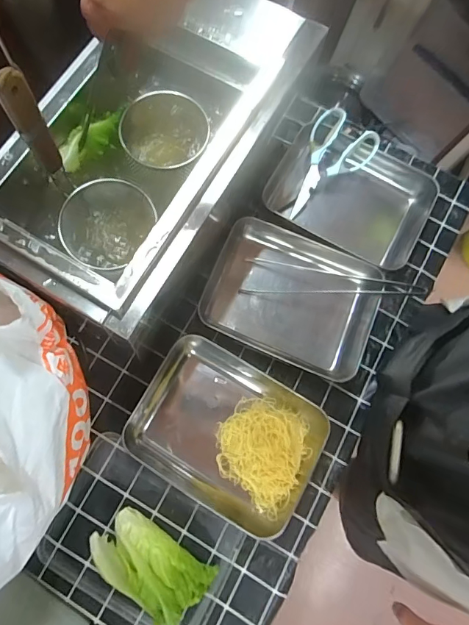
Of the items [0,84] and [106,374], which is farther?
[106,374]

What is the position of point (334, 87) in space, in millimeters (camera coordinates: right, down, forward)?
(344, -813, 1539)

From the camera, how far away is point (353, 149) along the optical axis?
0.742 metres

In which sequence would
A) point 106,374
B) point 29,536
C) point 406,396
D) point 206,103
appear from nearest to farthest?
point 29,536, point 406,396, point 206,103, point 106,374

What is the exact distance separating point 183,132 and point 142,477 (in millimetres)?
501

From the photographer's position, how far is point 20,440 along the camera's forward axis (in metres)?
0.378

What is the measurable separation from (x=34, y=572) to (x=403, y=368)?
0.562 m

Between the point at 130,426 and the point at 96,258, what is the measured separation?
0.829ft

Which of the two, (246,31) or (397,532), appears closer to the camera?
(246,31)

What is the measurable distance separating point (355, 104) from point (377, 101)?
0.171 metres

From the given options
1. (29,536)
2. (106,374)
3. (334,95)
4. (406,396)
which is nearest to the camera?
(29,536)

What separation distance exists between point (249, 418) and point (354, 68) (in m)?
1.369

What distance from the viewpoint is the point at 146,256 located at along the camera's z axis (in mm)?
433

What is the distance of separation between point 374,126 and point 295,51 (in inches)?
43.98

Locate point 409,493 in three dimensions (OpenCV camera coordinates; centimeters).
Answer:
(17.0, 18.0, 46.8)

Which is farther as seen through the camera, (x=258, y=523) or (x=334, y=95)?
(x=334, y=95)

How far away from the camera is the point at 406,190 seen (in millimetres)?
769

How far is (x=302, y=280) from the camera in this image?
73.7 centimetres

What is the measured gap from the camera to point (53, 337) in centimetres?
46.9

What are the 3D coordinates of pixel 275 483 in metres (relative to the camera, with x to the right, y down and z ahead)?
(0.049, 0.234, 0.613)

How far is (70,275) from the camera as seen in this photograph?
41.4 centimetres

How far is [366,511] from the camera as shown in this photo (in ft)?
2.213

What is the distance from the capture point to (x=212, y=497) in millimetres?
604
